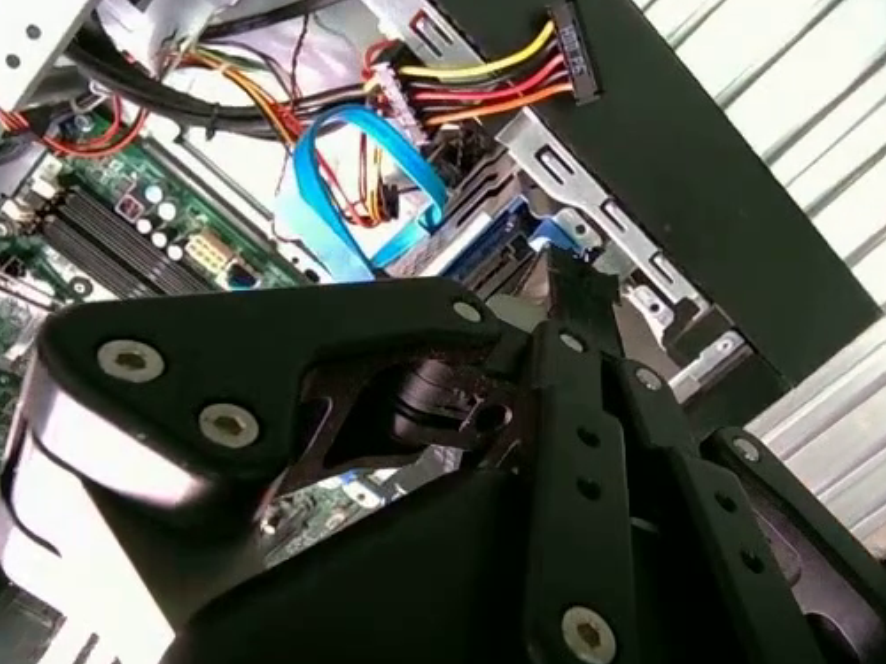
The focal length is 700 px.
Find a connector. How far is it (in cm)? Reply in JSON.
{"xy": [564, 11], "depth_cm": 16.0}
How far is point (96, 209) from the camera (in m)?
0.337
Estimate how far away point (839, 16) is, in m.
0.340
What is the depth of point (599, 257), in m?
0.223
